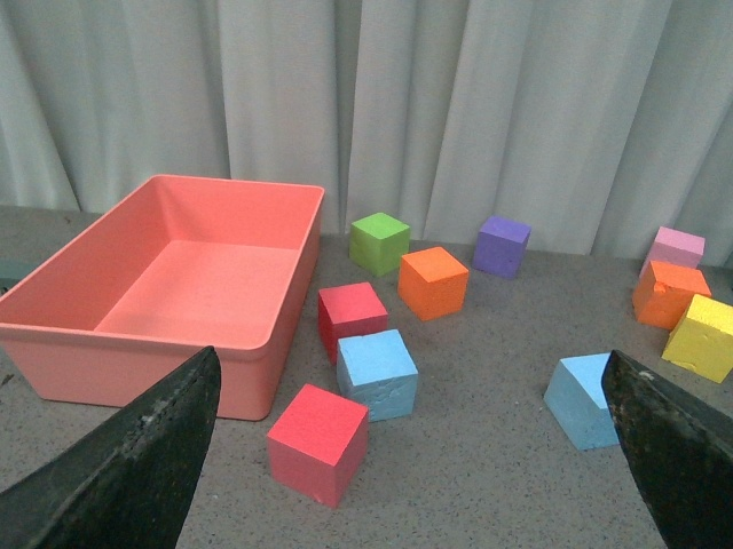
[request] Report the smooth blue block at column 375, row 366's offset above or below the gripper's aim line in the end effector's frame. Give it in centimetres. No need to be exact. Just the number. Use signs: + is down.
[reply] 20
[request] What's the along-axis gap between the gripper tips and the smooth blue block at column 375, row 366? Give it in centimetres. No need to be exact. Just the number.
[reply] 24
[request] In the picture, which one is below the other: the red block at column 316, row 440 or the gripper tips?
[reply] the red block at column 316, row 440
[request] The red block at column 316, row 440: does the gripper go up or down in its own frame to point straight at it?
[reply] down
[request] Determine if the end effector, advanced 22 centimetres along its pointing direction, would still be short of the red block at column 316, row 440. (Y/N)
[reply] N
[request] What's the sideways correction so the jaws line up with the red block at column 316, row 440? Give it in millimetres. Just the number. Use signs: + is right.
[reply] -47
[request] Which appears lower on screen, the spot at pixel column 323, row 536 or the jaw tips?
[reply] the spot at pixel column 323, row 536
